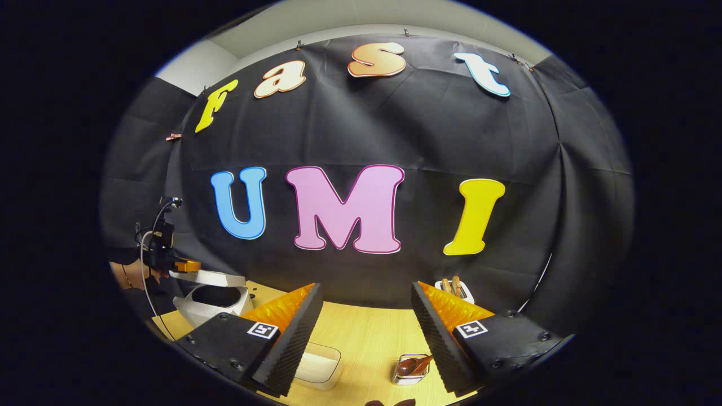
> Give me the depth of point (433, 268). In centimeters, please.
About 58.3 centimeters.
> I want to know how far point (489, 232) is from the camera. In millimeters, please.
About 507 millimeters.
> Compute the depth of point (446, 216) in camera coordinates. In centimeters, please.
About 51.9 centimeters.
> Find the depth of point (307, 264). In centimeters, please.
About 62.8 centimeters.
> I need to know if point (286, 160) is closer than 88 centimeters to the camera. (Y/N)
Y.
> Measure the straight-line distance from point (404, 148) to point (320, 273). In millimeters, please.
About 577 millimeters.
